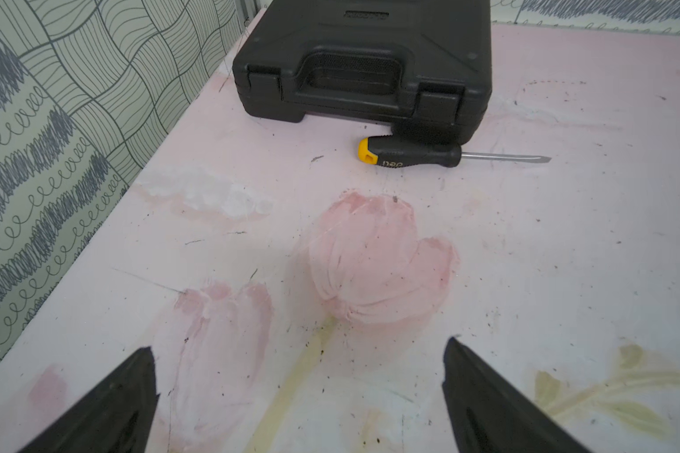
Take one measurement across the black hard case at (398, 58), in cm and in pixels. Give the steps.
True size ~ 22.3 cm
Endpoints: (235, 56), (491, 60)
Size in the image = sqrt((491 - 235)**2 + (60 - 56)**2) = 256 px
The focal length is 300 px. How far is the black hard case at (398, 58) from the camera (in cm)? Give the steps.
Distance = focal length * true size / size in the image = 300 * 22.3 / 256 = 26.1 cm
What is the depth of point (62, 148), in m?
0.280
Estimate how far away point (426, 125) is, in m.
0.260
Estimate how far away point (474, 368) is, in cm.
8.2
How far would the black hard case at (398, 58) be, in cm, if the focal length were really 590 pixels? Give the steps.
Distance = focal length * true size / size in the image = 590 * 22.3 / 256 = 51.4 cm
